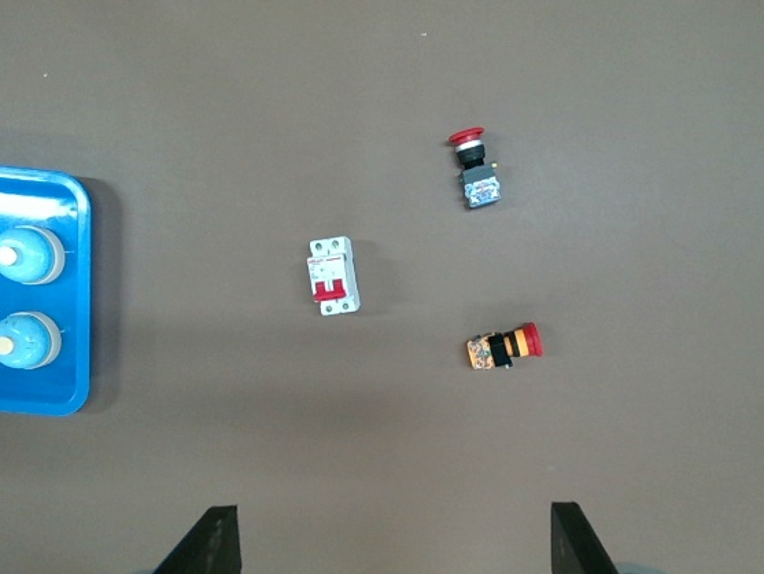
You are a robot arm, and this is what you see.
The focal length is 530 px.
The maximum extent of the white circuit breaker is roughly 8 cm.
The real width of the white circuit breaker is roughly 5 cm.
Looking through the camera, the bright-blue tray is about 58 cm away.
